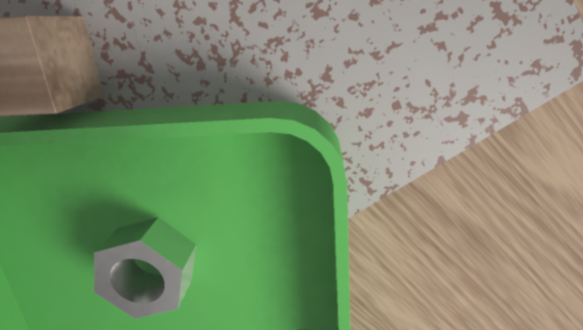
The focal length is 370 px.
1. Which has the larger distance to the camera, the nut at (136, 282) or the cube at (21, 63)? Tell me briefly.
I think the nut.
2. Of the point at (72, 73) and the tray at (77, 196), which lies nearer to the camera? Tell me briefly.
Pretty sure it's the point at (72, 73).
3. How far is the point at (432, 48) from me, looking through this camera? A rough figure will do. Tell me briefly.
Its depth is about 144 millimeters.
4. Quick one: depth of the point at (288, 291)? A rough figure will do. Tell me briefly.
The depth is 189 millimeters.
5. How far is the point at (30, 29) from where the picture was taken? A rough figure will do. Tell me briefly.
Roughly 121 millimeters.
